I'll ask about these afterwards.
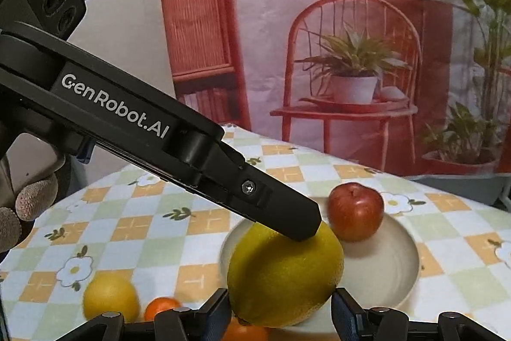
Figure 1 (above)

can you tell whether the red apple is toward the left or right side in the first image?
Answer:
right
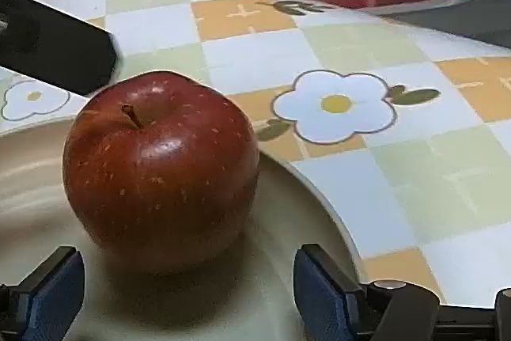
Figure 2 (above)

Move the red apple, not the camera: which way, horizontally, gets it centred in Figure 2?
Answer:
right
